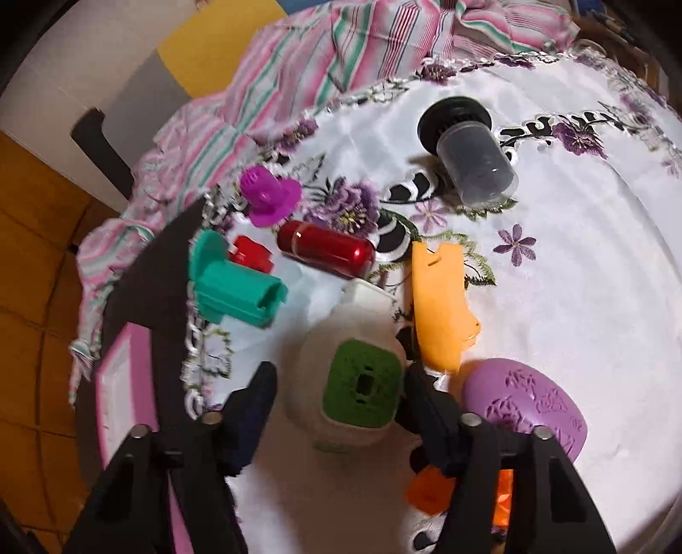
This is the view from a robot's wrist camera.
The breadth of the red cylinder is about 2.5 centimetres.
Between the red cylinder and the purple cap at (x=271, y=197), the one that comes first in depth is the red cylinder.
